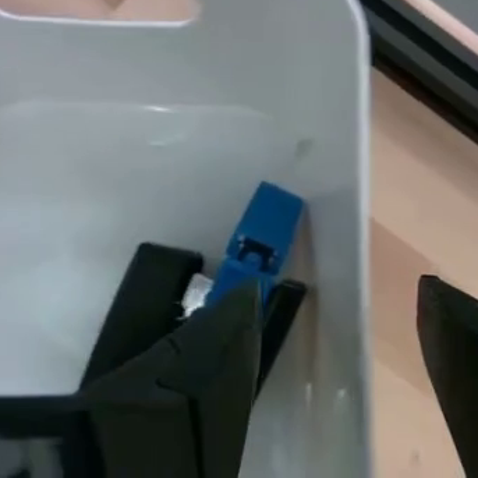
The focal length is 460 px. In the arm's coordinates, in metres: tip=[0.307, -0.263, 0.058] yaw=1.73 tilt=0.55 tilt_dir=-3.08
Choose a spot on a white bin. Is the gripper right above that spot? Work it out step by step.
White bin: pixel (74, 138)
Where the gripper would land: (325, 307)
Error right in the image: about -0.092 m
Error up in the image: about 0.060 m
Image right, in the arm's axes = (cos(yaw), sin(yaw)) = (cos(1.73), sin(1.73)) = (-0.159, 0.987)
Image up, in the arm's axes = (-sin(yaw), cos(yaw)) = (-0.987, -0.159)
Move = error right * image right + error up * image up = -0.092 * (-0.159, 0.987) + 0.060 * (-0.987, -0.159) = (-0.045, -0.100) m
Target = tip + move = (0.307, -0.263) + (-0.045, -0.100) = (0.262, -0.363) m
Length of the move = sqrt((-0.045)^2 + (-0.100)^2) = 0.110 m
Lined up (within 0.02 m)? 0.110 >= 0.02, so no
